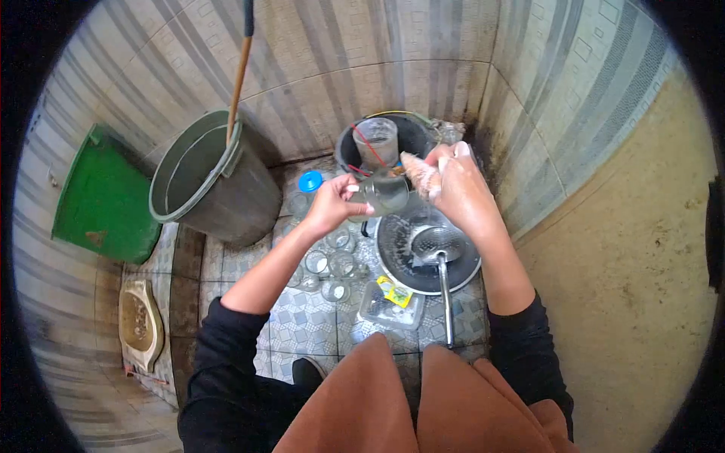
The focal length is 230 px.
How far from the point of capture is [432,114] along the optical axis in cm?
72.0

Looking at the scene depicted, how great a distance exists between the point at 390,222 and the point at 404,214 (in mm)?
70

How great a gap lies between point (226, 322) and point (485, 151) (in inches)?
33.97

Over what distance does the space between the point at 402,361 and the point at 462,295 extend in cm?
27.4

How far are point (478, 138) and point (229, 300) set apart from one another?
892 millimetres

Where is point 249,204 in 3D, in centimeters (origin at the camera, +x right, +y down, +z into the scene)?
(-36.5, -8.8, 64.2)

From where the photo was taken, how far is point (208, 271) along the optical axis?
84.7 cm

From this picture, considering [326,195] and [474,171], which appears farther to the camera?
[326,195]

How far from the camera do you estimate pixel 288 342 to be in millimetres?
690

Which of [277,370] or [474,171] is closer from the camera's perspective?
[474,171]

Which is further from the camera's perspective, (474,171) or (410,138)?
(410,138)

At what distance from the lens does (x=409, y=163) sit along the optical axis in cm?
31.2

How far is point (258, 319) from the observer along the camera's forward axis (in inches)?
12.29

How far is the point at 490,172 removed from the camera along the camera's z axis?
70.5cm

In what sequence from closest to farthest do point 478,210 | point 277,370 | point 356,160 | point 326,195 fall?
point 478,210 → point 326,195 → point 277,370 → point 356,160

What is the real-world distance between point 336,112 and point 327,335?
732 mm

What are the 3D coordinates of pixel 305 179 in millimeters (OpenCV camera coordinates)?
(-211, -181, 736)

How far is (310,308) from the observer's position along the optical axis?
0.718m

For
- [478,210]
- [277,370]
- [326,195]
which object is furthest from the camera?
[277,370]

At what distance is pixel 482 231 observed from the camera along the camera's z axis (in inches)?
8.99

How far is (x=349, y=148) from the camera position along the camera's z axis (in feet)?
2.703

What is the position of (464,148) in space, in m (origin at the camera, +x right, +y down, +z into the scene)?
(0.123, -0.110, 0.268)

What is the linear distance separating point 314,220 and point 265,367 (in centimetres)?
66.5
